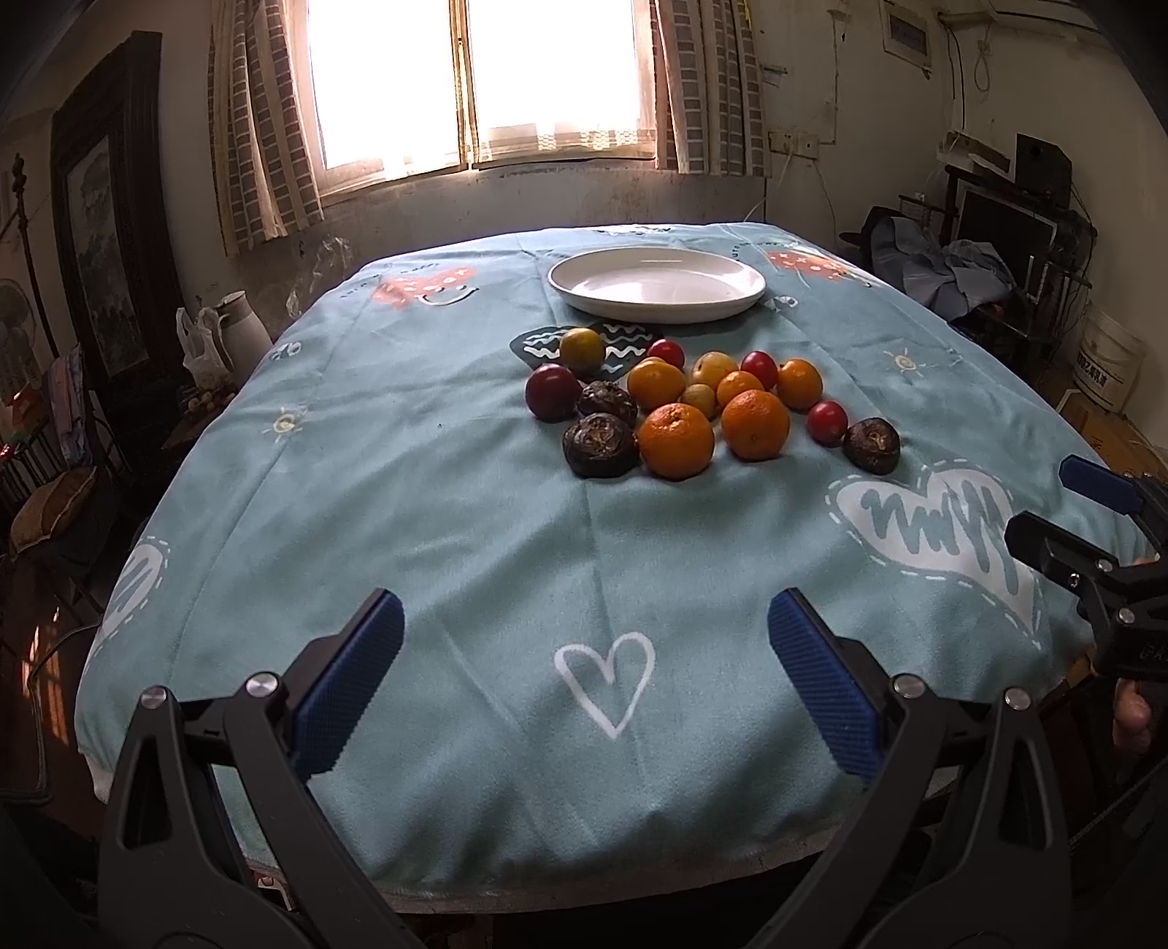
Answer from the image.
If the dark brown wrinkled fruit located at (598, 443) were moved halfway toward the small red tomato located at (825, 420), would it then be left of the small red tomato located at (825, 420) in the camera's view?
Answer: yes
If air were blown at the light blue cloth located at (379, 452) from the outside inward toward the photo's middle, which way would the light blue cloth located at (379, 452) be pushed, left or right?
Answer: right
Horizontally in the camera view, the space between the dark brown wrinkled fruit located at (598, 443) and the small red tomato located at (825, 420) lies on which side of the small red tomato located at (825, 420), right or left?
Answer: left
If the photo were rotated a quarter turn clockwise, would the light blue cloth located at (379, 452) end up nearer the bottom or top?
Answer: top
